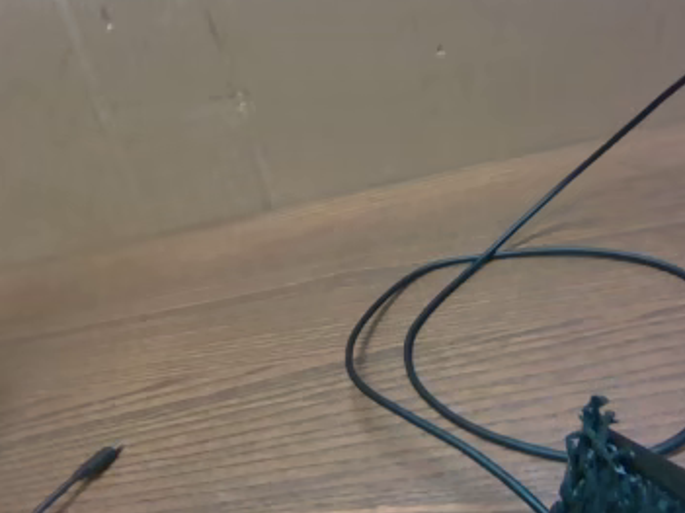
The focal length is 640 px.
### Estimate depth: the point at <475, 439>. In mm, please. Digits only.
335

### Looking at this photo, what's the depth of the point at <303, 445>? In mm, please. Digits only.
360

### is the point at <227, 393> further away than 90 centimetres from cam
no

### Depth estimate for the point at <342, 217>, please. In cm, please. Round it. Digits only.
60

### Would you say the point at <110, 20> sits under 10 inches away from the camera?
no

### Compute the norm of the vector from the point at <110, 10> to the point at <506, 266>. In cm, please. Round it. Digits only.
43

